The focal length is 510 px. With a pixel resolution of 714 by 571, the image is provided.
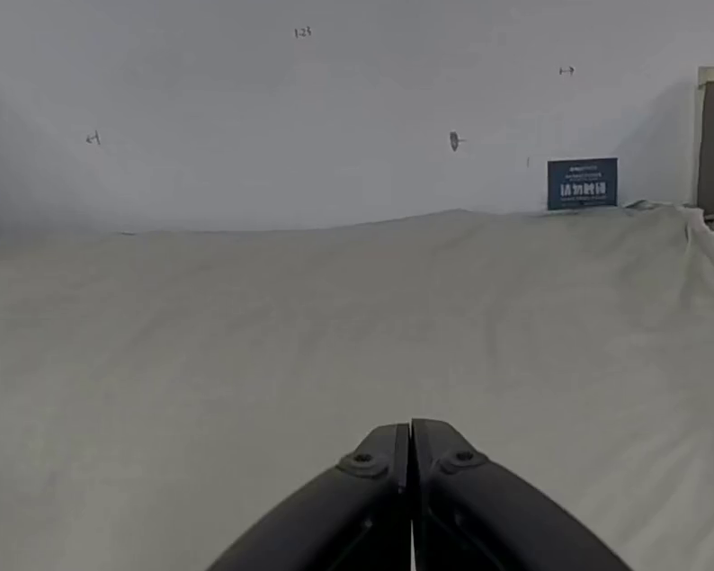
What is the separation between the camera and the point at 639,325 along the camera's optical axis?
609mm

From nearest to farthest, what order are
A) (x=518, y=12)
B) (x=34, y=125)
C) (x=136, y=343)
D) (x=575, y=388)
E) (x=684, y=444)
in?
(x=684, y=444) < (x=575, y=388) < (x=136, y=343) < (x=518, y=12) < (x=34, y=125)

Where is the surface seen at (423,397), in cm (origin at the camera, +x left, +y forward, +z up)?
(-7.2, 57.2, -12.8)

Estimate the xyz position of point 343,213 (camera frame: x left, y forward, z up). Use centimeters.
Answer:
(3.3, 125.0, 17.5)

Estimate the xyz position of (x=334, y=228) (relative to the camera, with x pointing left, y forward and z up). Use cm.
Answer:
(5.3, 116.0, 12.7)

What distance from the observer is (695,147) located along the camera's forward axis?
3.285ft

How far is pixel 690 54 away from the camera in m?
0.946

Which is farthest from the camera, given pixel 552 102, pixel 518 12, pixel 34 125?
pixel 34 125

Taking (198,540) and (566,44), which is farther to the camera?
(566,44)

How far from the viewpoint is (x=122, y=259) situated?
3.578 feet

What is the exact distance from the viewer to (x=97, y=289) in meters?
0.943

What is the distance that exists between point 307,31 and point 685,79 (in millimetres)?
919

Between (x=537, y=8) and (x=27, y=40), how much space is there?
1400 mm

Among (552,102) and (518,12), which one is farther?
(552,102)

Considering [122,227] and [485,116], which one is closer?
[485,116]

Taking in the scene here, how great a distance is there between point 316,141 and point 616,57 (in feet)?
2.437

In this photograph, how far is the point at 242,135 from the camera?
3.959 ft

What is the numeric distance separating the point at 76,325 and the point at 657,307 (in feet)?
3.000

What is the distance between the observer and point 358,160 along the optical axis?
1.189 meters

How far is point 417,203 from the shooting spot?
1211 millimetres

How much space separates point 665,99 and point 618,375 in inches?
32.95

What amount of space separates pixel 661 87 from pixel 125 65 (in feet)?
4.444

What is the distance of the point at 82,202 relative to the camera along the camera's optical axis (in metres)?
1.362
